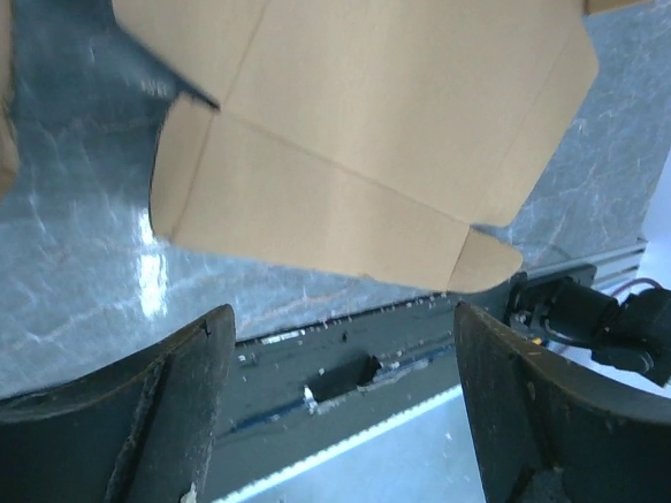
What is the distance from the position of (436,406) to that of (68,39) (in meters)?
0.414

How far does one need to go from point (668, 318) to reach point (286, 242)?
0.387 m

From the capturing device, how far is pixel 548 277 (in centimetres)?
50.4

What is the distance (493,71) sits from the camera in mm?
313

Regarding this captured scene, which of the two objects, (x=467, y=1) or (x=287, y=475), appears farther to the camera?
(x=287, y=475)

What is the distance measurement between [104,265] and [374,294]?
18.5cm

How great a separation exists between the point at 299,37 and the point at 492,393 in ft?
0.621

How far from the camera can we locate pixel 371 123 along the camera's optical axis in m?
0.268

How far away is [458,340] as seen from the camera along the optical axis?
14.2cm

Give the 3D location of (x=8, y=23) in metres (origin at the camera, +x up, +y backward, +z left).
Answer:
(0.075, -0.152, 0.108)

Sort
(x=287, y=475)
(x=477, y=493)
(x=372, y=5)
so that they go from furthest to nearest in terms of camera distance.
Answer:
(x=477, y=493), (x=287, y=475), (x=372, y=5)

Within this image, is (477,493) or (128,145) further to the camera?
(477,493)

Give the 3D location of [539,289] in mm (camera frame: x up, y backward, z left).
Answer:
(-42, -487, -224)

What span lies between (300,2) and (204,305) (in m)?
0.161

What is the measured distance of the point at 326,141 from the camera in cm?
25.4

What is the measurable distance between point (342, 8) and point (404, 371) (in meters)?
0.280

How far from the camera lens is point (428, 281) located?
0.365 m

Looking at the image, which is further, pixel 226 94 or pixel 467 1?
pixel 467 1

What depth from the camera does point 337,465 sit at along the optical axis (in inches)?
14.71

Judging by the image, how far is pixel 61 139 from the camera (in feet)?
0.591

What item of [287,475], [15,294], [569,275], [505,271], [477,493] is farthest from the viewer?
[477,493]

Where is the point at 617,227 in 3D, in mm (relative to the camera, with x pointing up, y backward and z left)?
(33, -603, -387)

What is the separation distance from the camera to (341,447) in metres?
0.368
